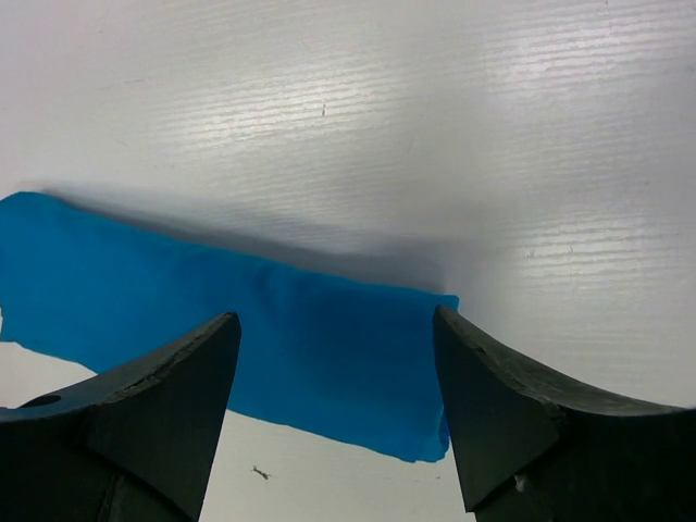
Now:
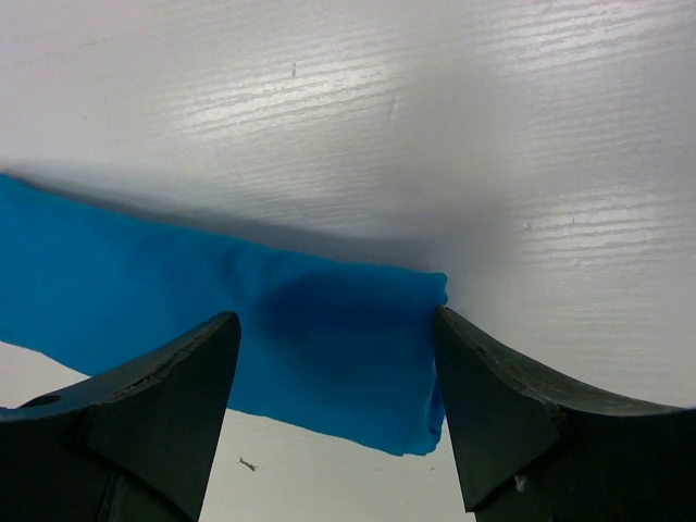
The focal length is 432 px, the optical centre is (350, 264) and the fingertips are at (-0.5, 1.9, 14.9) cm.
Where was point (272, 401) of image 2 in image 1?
[291, 410]
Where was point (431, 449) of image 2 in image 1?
[440, 457]
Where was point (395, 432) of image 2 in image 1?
[408, 440]
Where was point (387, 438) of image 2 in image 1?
[400, 446]
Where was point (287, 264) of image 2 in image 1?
[314, 284]
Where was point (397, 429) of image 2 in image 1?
[410, 437]
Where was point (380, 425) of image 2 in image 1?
[396, 433]
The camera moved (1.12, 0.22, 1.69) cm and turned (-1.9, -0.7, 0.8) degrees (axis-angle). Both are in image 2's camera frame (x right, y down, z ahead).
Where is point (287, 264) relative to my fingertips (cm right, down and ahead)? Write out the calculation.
Same point in image 1: (314, 284)
Lens distortion: small
Without the rotation = (314, 284) rotated by (1.9, 0.7, -0.8) degrees = (320, 270)
Parallax in x = 320 − 287 = 33 px
Pixels from centre = 320 − 350 = -30 px
Depth = (focal length × move right − pixels from centre × move ahead) / parallax = (432 × 1.12 − (-30) × 1.69) / 33 = (483.84 − (-50.7)) / 33 = 534.54 / 33 = 16.2 cm
Right of the camera = (x − centre x) × depth / focal length = (287 − 350) × 16.2 / 432 = -2.4 cm
Down from the camera = (y − centre y) × depth / focal length = (264 − 264) × 16.2 / 432 = 0.0 cm
From the fingertips = (right, down, depth) − fingertips = (-2.4, 0.0, 16.2) − (-0.5, 1.9, 14.9) = (-1.9, -1.9, 1.3) cm
Between the fingers? no
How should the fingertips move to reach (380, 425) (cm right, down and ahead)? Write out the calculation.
Same point in image 1: (396, 433)
Lens distortion: small
Without the rotation = (396, 433) rotated by (1.9, 0.7, -0.8) degrees = (403, 416)
Parallax in x = 403 − 380 = 23 px
Pixels from centre = 403 − 350 = 53 px
Depth = (focal length × move right − pixels from centre × move ahead) / parallax = (432 × 1.12 − 53 × 1.69) / 23 = (483.84 − 89.57) / 23 = 394.27 / 23 = 17.1 cm
Right of the camera = (x − centre x) × depth / focal length = (380 − 350) × 17.1 / 432 = 1.2 cm
Down from the camera = (y − centre y) × depth / focal length = (425 − 264) × 17.1 / 432 = 6.4 cm
From the fingertips = (right, down, depth) − fingertips = (1.2, 6.4, 17.1) − (-0.5, 1.9, 14.9) = (1.7, 4.5, 2.2) cm
Between the fingers? no
